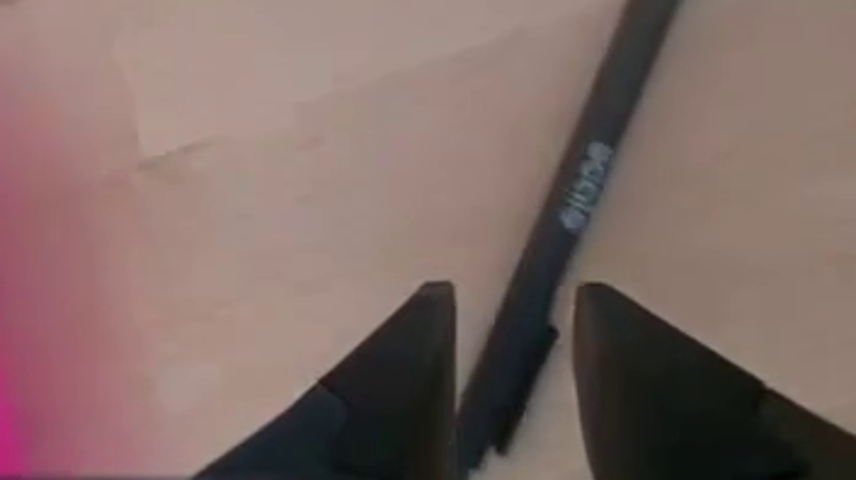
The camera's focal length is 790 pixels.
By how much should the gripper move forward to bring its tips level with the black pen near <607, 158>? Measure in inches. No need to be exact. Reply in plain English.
2 inches more.
